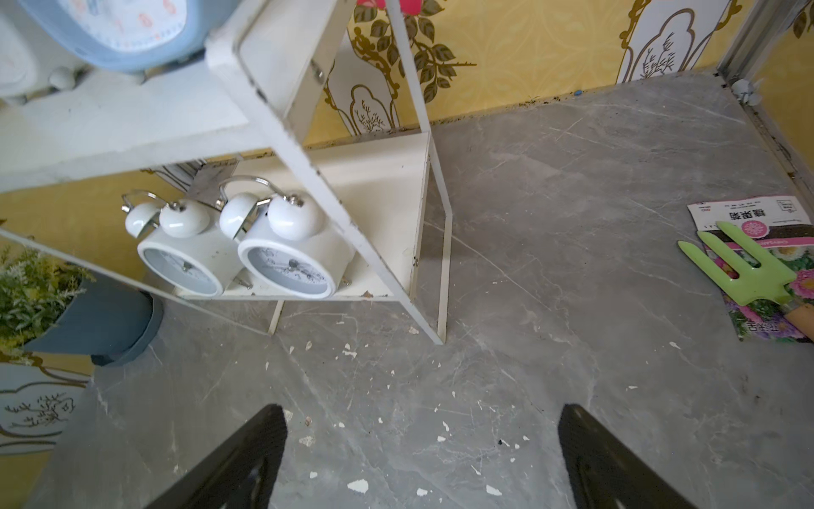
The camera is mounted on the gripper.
Compared with the jaws, the round twin-bell clock at (295, 250) is off to the left.
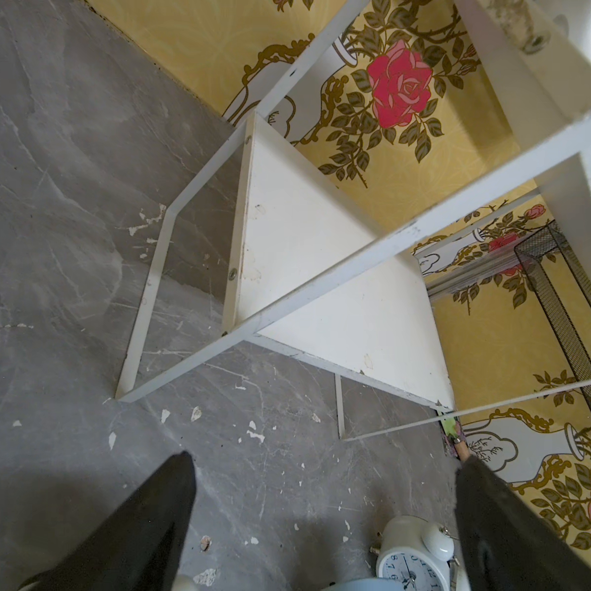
Compared with the jaws, the round white twin-bell alarm clock is off to the right.
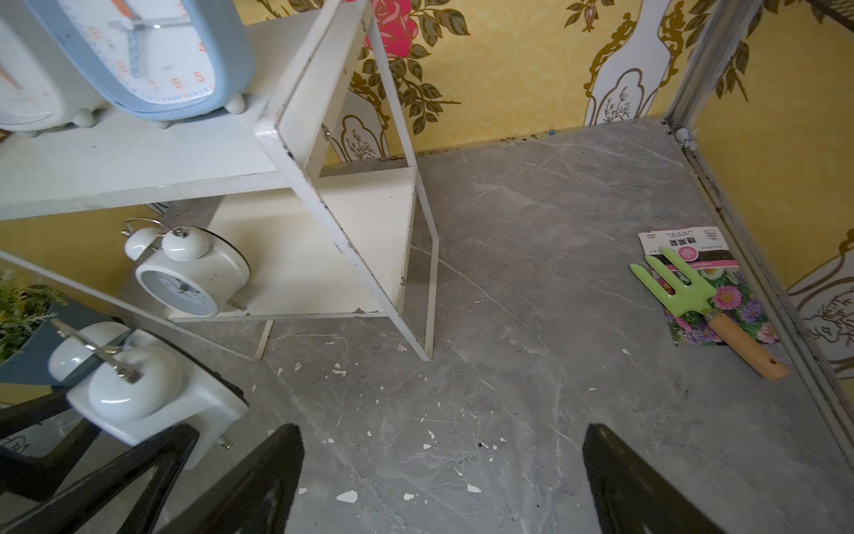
Compared with the jaws, the light blue rounded-square clock is off to the left.
